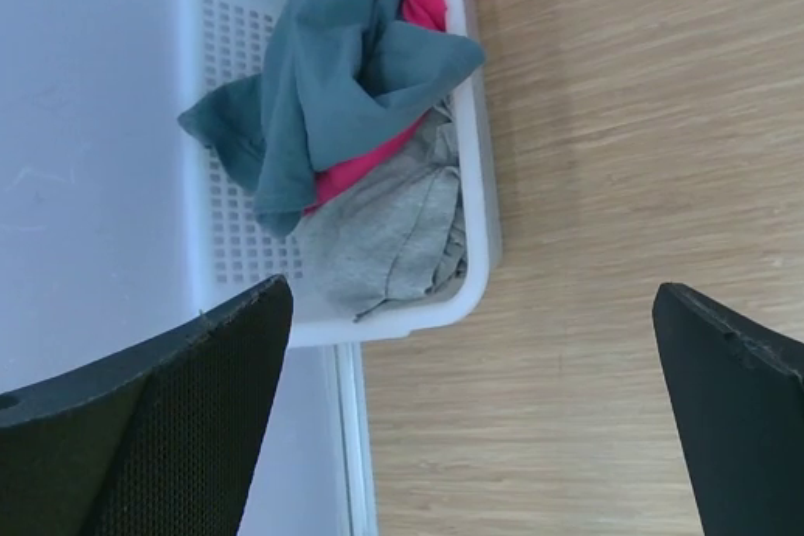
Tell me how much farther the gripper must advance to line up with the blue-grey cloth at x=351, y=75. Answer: About 21.0 cm, forward only.
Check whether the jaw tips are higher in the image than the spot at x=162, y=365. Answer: Yes.
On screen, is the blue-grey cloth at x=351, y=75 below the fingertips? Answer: No.
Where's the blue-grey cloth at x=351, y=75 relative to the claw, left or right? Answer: Left, judging by the image.
